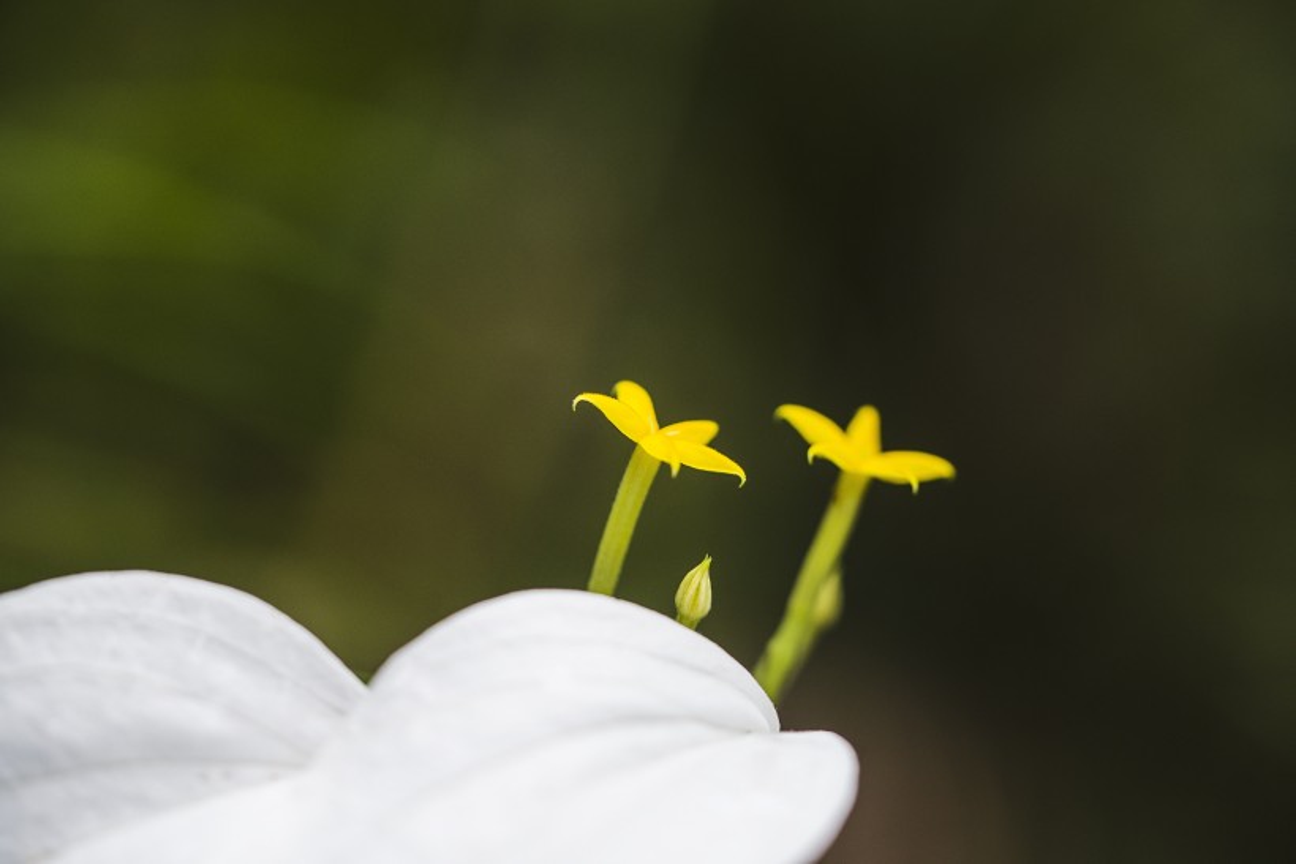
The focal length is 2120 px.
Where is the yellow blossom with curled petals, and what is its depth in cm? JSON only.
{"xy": [833, 528], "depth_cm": 18.0}
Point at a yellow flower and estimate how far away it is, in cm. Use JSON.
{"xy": [863, 447], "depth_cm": 17.8}
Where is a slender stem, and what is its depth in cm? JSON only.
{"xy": [808, 588], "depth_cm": 18.1}
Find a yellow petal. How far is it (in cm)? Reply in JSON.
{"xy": [907, 468], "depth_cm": 17.4}
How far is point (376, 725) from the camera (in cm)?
13.2
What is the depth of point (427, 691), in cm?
13.2
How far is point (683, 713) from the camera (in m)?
0.139
